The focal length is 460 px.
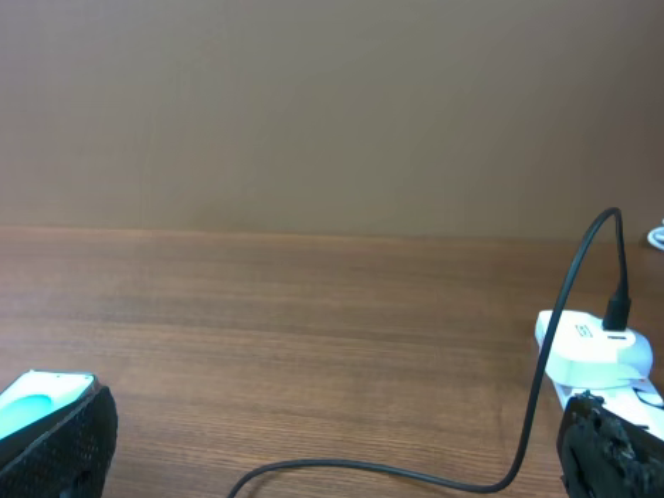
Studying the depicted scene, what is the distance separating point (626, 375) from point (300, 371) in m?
0.247

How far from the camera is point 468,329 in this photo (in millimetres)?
442

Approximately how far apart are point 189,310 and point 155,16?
1.198ft

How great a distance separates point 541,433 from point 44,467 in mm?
333

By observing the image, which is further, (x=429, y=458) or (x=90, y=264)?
(x=90, y=264)

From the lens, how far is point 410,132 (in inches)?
23.16

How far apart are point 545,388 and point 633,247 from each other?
346 mm

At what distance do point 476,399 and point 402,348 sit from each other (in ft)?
0.273

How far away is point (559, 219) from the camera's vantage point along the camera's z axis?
614 mm

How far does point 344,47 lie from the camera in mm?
554

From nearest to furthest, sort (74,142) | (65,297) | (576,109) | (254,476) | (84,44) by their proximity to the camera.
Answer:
1. (254,476)
2. (65,297)
3. (576,109)
4. (84,44)
5. (74,142)

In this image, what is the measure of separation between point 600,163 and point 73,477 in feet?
2.122

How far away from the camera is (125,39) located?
0.581 meters

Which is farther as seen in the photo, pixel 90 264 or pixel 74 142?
pixel 74 142

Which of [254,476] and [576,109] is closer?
[254,476]

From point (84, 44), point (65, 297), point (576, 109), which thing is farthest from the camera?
point (84, 44)

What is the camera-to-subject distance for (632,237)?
0.613 m

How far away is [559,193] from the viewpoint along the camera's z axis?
599 mm

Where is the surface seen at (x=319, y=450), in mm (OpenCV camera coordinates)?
(-8, 139, 318)

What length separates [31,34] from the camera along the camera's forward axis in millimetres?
593

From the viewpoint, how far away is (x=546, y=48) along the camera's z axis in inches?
20.79

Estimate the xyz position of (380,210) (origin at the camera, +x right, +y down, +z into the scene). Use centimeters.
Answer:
(6.8, -5.3, 63.9)

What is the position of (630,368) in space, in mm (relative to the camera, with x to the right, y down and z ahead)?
(209, 84, 317)
